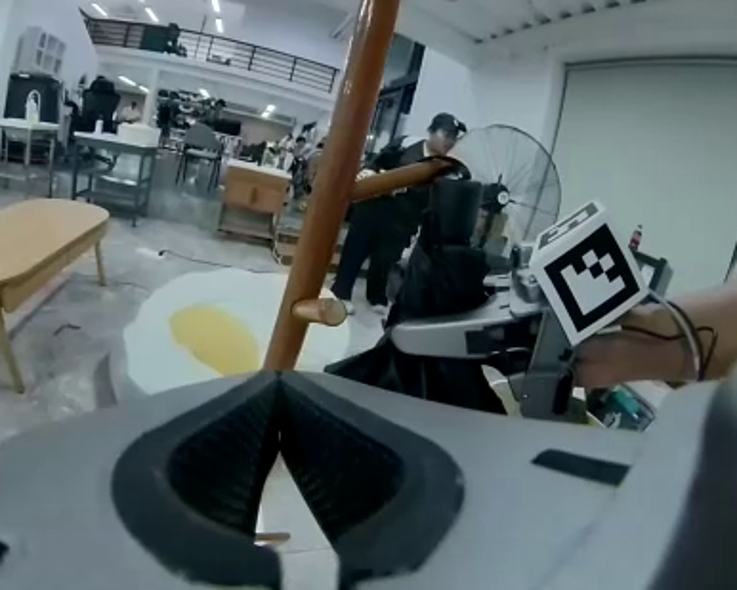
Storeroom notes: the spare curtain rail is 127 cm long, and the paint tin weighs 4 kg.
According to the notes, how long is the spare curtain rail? 127 cm
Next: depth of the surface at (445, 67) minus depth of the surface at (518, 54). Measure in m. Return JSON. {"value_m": 0.96}
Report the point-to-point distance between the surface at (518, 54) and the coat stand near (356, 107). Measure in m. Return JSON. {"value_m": 3.55}
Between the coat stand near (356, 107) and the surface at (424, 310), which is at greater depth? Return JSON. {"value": "surface at (424, 310)"}
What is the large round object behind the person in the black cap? It is a large fan with a wire guard.
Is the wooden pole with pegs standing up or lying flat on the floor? It is standing up, with a slight tilt in the view.
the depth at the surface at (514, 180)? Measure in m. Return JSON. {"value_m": 1.56}
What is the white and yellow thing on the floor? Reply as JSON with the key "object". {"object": "rug that looks like a fried egg"}
